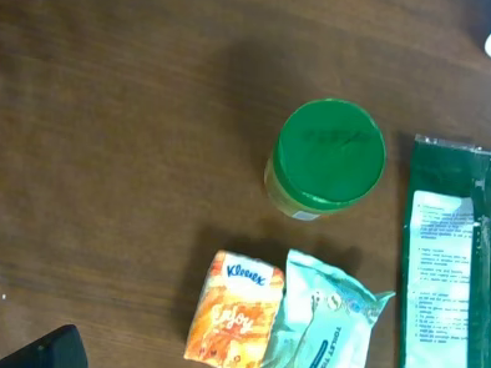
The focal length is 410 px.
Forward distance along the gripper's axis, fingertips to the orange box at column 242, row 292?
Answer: 15.1 centimeters
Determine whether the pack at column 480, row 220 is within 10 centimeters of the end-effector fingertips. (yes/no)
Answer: No
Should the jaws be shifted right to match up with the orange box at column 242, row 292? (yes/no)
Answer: No
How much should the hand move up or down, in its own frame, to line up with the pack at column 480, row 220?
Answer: 8.7 centimeters down
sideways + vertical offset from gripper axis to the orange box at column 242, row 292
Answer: 3.3 centimeters to the left / 10.4 centimeters down
